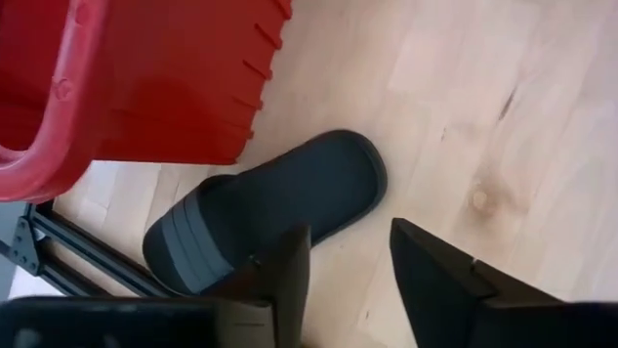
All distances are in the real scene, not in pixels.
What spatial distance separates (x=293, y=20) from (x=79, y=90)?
0.755 ft

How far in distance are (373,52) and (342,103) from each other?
5.3cm

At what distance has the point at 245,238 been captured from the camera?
295 millimetres

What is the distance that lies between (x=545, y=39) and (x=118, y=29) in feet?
0.97

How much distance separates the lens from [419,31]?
27.6cm

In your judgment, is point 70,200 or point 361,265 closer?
point 361,265

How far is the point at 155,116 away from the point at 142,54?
0.04m

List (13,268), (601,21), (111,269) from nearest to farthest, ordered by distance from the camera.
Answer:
1. (601,21)
2. (111,269)
3. (13,268)

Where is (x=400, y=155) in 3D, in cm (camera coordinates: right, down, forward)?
(8.2, -1.6, 28.0)

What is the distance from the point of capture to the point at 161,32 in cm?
17.2

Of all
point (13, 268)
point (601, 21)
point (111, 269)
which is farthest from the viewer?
point (13, 268)

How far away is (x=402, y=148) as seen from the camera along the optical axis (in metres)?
0.28

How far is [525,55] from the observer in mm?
250

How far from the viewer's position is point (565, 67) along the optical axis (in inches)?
9.52

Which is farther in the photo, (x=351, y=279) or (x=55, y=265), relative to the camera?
(x=55, y=265)

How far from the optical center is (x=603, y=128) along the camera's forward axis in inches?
9.18

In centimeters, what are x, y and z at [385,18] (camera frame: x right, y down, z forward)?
(6.9, -14.1, 28.6)

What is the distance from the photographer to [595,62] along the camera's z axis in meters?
0.24

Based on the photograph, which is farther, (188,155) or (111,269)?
(111,269)

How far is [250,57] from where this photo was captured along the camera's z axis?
27.0cm

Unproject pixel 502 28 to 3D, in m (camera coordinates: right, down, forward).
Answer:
(0.158, -0.119, 0.256)

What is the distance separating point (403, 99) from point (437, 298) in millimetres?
234

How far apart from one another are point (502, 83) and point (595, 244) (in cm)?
14.1
